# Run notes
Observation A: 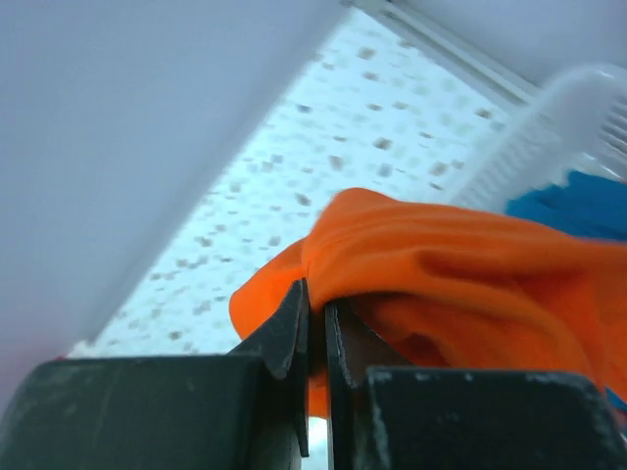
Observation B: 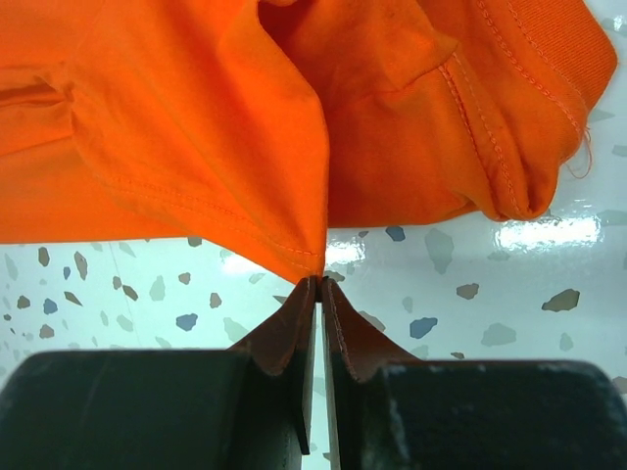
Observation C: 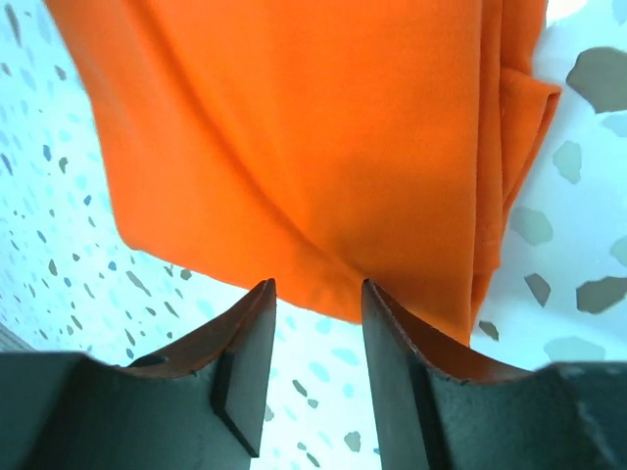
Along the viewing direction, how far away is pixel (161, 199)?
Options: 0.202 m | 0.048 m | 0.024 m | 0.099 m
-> 0.202 m
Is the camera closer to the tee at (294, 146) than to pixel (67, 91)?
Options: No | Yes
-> Yes
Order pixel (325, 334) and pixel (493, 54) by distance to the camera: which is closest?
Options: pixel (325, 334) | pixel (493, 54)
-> pixel (493, 54)
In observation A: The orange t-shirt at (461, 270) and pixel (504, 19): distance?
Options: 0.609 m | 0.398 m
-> 0.398 m
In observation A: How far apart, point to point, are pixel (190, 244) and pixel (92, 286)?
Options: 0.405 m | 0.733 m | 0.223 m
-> 0.223 m
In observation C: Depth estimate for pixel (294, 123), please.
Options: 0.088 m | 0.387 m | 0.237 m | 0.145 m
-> 0.145 m
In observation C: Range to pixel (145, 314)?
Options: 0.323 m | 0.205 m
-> 0.323 m
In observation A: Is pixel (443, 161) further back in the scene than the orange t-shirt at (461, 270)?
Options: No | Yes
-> Yes
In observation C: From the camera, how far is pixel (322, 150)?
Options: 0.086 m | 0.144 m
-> 0.144 m
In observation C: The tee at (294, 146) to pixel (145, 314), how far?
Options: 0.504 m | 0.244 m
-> 0.244 m
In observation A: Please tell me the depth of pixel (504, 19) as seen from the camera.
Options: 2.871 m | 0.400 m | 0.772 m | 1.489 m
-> 0.400 m
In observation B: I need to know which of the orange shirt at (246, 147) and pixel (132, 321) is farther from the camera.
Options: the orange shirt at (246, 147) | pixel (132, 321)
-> pixel (132, 321)
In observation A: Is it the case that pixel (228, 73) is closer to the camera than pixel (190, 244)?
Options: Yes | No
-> Yes
